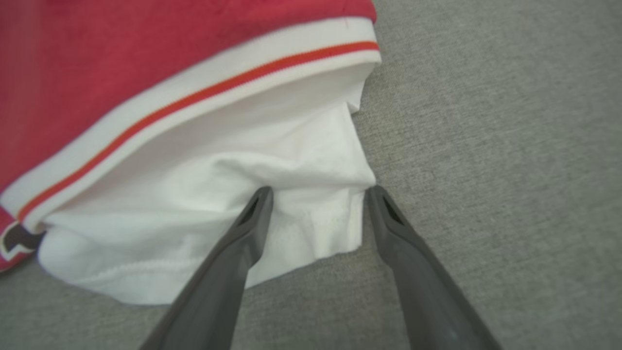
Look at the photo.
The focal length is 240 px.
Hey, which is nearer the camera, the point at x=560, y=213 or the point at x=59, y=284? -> The point at x=560, y=213
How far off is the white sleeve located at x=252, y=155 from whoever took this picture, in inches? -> 3.7 inches
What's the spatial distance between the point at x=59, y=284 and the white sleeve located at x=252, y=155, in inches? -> 4.4 inches
